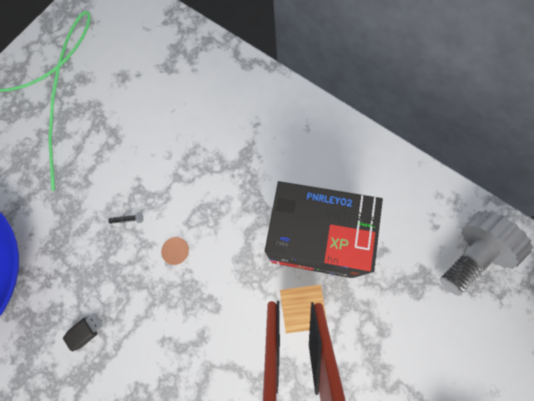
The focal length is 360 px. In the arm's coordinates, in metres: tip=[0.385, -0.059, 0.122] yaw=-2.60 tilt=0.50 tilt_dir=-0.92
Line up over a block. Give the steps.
Block: at (299, 307)
Where the gripper would land: (293, 310)
Error right in the picture ≈ 0.005 m
Error up in the picture ≈ 0.003 m
Picture right, in the arm's axes = (cos(yaw), sin(yaw)) = (cos(-2.60), sin(-2.60)) = (-0.857, -0.516)
Picture up, in the arm's axes = (-sin(yaw), cos(yaw)) = (0.516, -0.857)
Move = error right × picture right + error up × picture up = 0.005 × (-0.857, -0.516) + 0.003 × (0.516, -0.857) = (-0.003, -0.005) m
New position = tip + move = (0.385, -0.059) + (-0.003, -0.005) = (0.382, -0.064) m
Distance to move = √((-0.003)² + (-0.005)²) = 0.006 m
Lined up to begin with (within 0.02 m)? 0.006 < 0.02, so yes
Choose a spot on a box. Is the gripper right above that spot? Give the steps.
Box: at (324, 230)
Where the gripper would land: (293, 310)
Error right in the picture ≈ 0.020 m
Error up in the picture ≈ 0.053 m
Picture right, in the arm's axes = (cos(yaw), sin(yaw)) = (cos(-2.60), sin(-2.60)) = (-0.857, -0.516)
Picture up, in the arm's axes = (-sin(yaw), cos(yaw)) = (0.516, -0.857)
Move = error right × picture right + error up × picture up = 0.020 × (-0.857, -0.516) + 0.053 × (0.516, -0.857) = (0.010, -0.056) m
New position = tip + move = (0.385, -0.059) + (0.010, -0.056) = (0.395, -0.115) m
Distance to move = √(0.010² + (-0.056)²) = 0.057 m
Lined up (within 0.02 m)? 0.057 ≥ 0.02, so no
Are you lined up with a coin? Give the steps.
Coin: at (174, 251)
Where the gripper would land: (293, 310)
Error right in the picture ≈ -0.109 m
Error up in the picture ≈ 0.047 m
Picture right, in the arm's axes = (cos(yaw), sin(yaw)) = (cos(-2.60), sin(-2.60)) = (-0.857, -0.516)
Picture up, in the arm's axes = (-sin(yaw), cos(yaw)) = (0.516, -0.857)
Move = error right × picture right + error up × picture up = -0.109 × (-0.857, -0.516) + 0.047 × (0.516, -0.857) = (0.118, 0.016) m
New position = tip + move = (0.385, -0.059) + (0.118, 0.016) = (0.503, -0.043) m
Distance to move = √(0.118² + 0.016²) = 0.119 m
Lined up (within 0.02 m)? 0.119 ≥ 0.02, so no
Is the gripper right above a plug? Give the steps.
Plug: at (83, 332)
Where the gripper would land: (293, 310)
Error right in the picture ≈ -0.180 m
Error up in the picture ≈ -0.026 m
Picture right, in the arm's axes = (cos(yaw), sin(yaw)) = (cos(-2.60), sin(-2.60)) = (-0.857, -0.516)
Picture up, in the arm's axes = (-sin(yaw), cos(yaw)) = (0.516, -0.857)
Move = error right × picture right + error up × picture up = -0.180 × (-0.857, -0.516) + (-0.026) × (0.516, -0.857) = (0.141, 0.115) m
New position = tip + move = (0.385, -0.059) + (0.141, 0.115) = (0.526, 0.056) m
Distance to move = √(0.141² + 0.115²) = 0.182 m
Lined up (within 0.02 m)? 0.182 ≥ 0.02, so no
